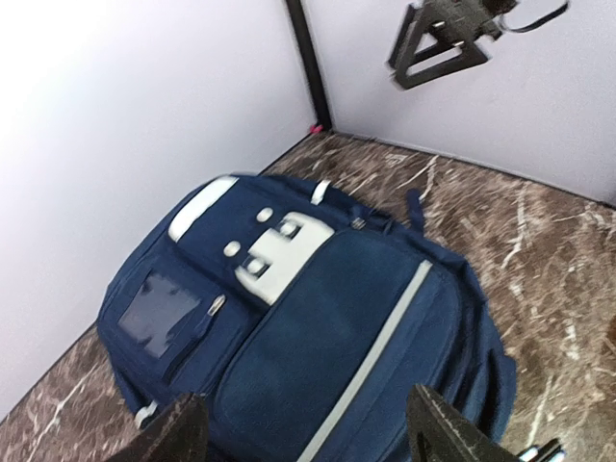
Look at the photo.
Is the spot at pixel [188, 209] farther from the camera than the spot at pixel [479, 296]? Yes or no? Yes.
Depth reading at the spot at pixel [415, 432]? 8.3 cm.
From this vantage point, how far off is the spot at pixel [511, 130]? 49.6 cm.
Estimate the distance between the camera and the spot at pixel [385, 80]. 62.3 cm.
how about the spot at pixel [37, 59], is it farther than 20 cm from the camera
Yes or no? Yes.
